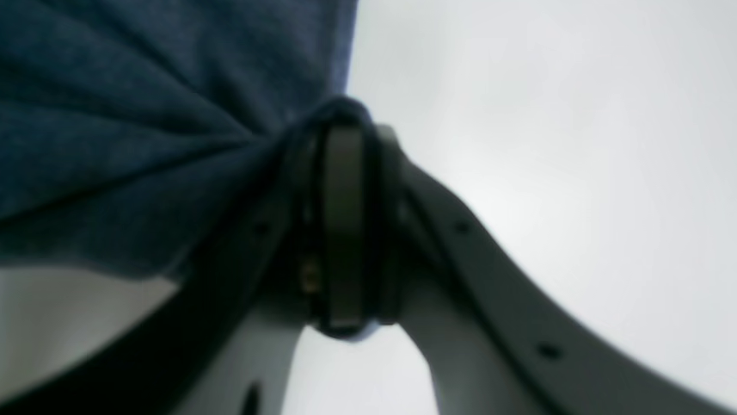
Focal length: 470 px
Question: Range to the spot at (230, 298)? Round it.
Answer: 0.07 meters

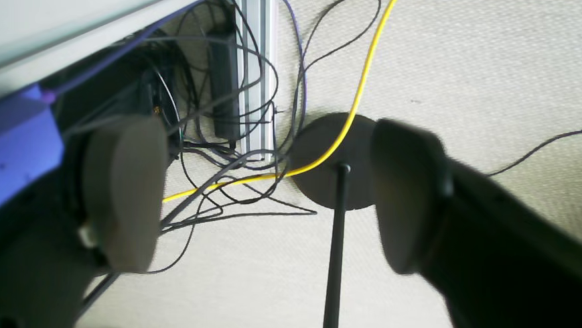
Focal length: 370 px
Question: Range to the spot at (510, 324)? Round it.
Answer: 0.06 meters

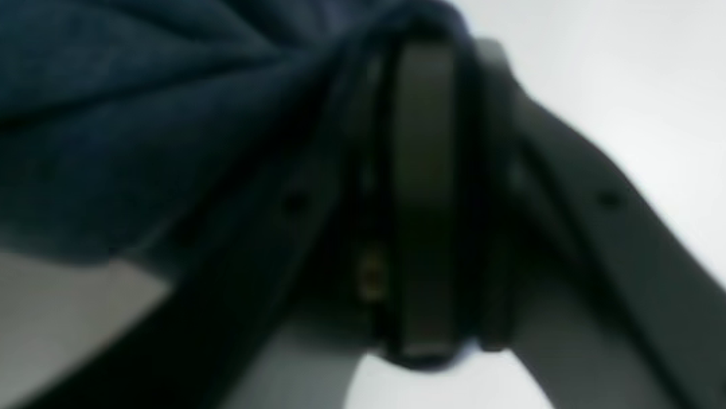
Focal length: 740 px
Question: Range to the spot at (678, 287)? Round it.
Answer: 0.07 meters

